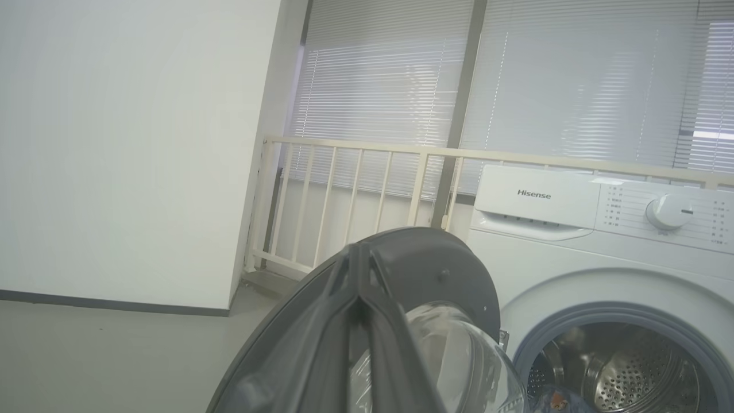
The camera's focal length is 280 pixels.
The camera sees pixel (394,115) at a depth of one hundred sixty-five centimetres.
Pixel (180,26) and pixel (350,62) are ninety-three centimetres apart.
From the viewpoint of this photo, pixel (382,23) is one hundred seventy-five centimetres away.
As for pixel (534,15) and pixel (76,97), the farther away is pixel (534,15).
